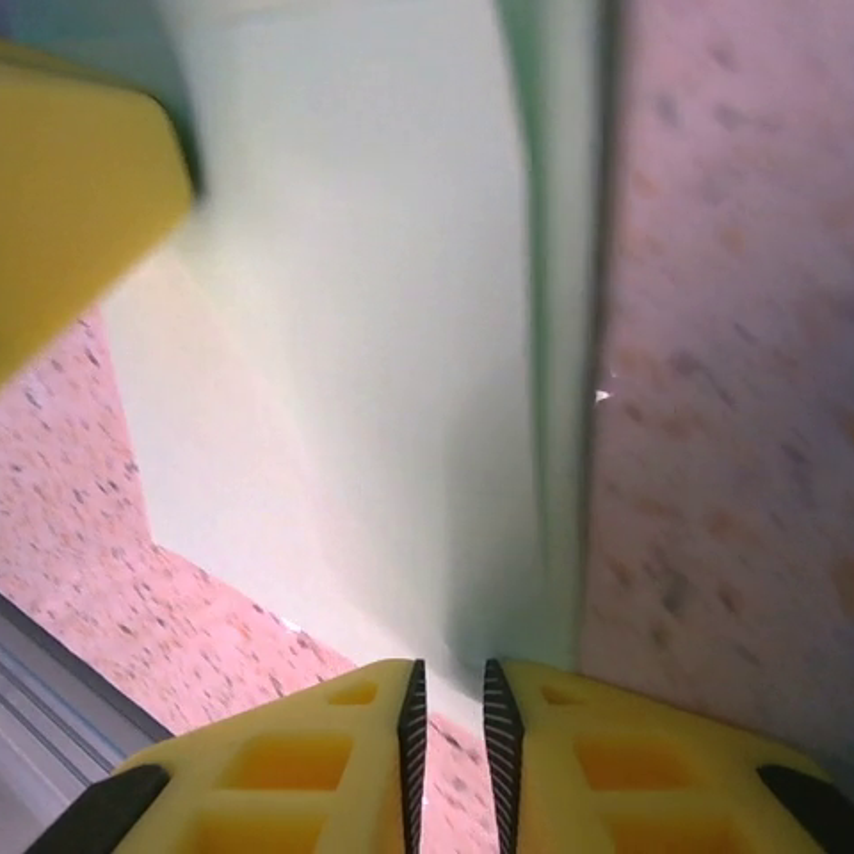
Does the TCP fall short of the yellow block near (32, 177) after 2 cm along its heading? No.
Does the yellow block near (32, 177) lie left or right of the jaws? left
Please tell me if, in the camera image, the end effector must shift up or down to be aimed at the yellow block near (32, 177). up
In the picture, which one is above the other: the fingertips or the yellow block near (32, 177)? The yellow block near (32, 177).
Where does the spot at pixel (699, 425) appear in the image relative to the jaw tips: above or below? Above.
